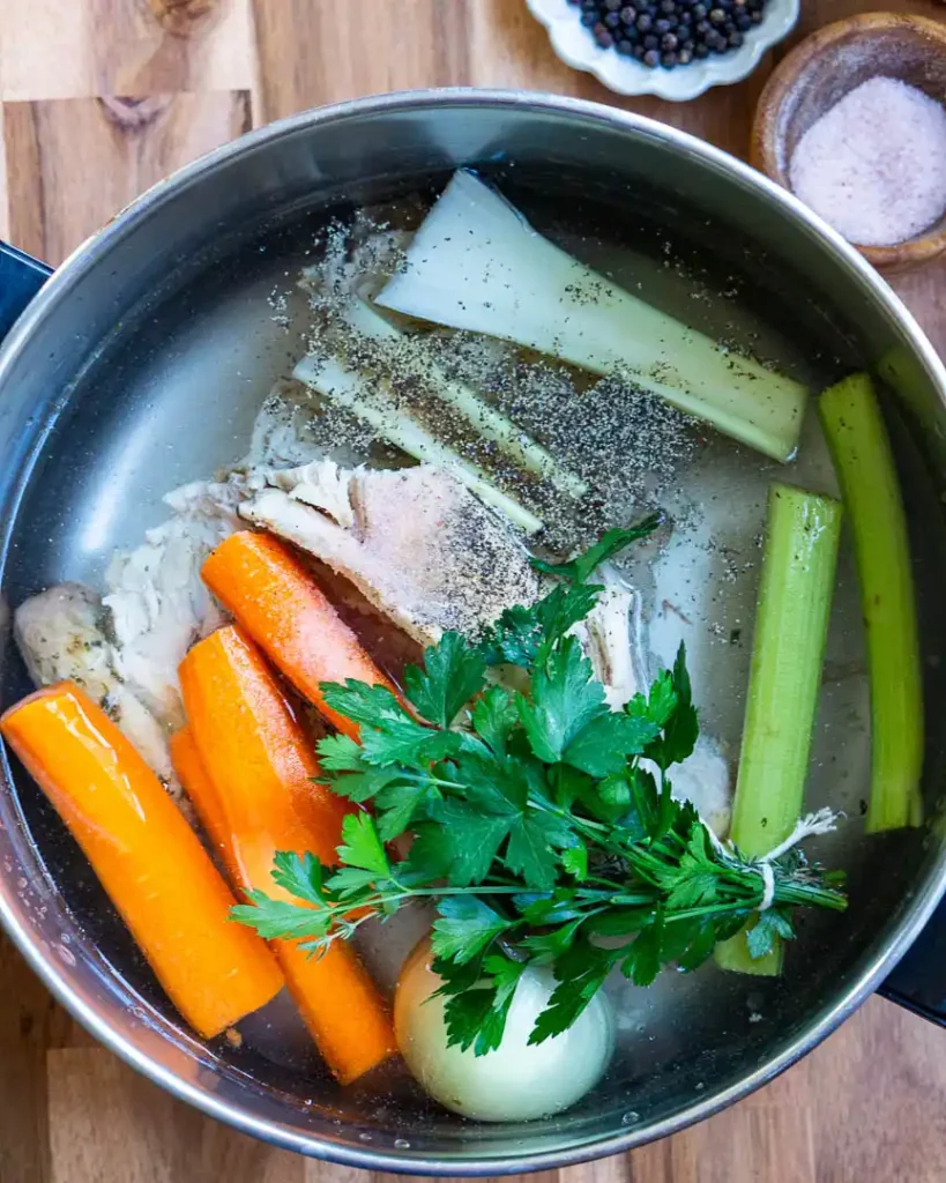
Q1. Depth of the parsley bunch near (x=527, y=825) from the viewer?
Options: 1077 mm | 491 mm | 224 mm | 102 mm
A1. 491 mm

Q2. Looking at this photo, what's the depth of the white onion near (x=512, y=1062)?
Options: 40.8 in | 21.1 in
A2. 21.1 in

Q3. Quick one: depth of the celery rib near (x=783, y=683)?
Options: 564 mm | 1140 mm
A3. 564 mm

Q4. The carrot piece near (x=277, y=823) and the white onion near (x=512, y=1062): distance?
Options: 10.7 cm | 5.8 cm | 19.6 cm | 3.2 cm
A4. 10.7 cm

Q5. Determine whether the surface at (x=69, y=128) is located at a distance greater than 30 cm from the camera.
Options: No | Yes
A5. Yes

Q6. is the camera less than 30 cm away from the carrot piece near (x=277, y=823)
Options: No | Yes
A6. No

